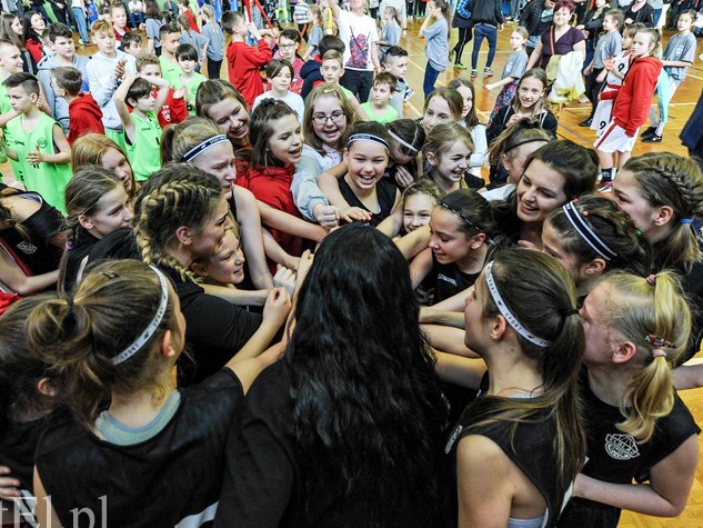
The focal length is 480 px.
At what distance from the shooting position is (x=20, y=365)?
1.23 meters

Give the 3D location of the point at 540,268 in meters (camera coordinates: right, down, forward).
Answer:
(0.50, 0.01, 1.29)

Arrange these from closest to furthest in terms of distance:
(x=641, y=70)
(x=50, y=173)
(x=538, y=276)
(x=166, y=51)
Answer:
1. (x=538, y=276)
2. (x=50, y=173)
3. (x=641, y=70)
4. (x=166, y=51)

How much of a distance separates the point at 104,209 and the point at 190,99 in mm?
3442

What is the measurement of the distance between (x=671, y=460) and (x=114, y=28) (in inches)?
375

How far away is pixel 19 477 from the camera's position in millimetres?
1355

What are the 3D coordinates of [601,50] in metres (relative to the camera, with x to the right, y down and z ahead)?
(3.56, -3.05, 6.88)

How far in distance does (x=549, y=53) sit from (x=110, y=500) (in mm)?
7548

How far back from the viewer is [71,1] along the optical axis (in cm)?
1673

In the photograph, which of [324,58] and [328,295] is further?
[324,58]

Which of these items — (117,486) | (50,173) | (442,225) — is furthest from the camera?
(50,173)

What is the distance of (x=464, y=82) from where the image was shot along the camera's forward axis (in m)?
4.05

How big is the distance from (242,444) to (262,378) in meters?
0.15

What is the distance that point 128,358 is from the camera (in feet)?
3.56

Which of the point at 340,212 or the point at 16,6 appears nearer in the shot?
the point at 340,212

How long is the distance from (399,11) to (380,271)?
34.8 ft

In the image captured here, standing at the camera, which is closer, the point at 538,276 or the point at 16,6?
the point at 538,276

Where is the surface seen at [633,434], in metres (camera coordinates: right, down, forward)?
(0.77, 0.46, 1.34)

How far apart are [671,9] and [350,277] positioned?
20.4 m

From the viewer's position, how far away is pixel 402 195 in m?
2.47

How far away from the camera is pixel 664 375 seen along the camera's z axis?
1.32 meters

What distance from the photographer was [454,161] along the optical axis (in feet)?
8.45

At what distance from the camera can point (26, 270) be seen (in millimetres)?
2203
